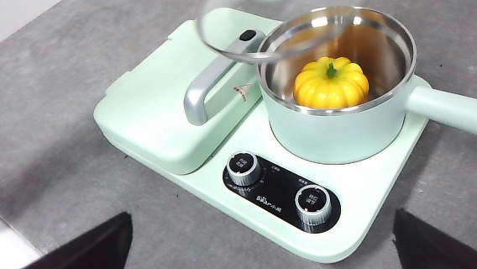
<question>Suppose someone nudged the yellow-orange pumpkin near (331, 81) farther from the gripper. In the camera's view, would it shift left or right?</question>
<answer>right</answer>
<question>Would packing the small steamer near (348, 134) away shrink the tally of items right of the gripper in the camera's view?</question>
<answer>yes</answer>
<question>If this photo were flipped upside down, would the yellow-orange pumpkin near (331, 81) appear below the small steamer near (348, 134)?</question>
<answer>yes</answer>
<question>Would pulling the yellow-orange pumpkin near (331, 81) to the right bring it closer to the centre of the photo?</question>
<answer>no</answer>
